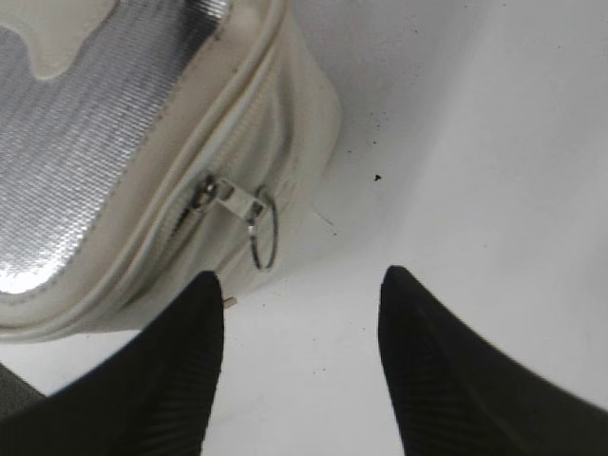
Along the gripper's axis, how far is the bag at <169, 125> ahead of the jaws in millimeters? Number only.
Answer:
26
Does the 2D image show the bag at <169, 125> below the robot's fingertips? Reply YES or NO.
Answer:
NO.
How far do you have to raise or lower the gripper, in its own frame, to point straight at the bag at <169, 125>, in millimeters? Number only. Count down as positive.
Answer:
-42
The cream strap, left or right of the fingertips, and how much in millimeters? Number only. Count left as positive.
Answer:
74
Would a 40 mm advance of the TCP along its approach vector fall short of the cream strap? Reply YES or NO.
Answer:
YES.
